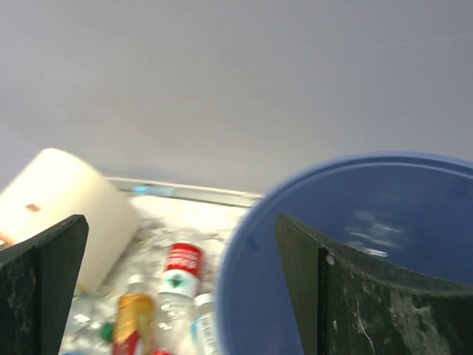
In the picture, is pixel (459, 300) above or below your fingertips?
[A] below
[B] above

A

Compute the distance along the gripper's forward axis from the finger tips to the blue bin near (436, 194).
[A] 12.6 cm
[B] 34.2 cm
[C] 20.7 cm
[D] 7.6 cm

D

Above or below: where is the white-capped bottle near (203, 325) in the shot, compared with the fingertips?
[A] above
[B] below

B

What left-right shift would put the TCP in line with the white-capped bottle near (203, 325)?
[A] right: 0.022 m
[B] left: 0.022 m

A

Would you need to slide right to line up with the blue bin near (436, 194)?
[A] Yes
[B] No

A

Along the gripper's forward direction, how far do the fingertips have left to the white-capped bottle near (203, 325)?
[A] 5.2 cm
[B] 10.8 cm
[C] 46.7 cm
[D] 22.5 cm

A

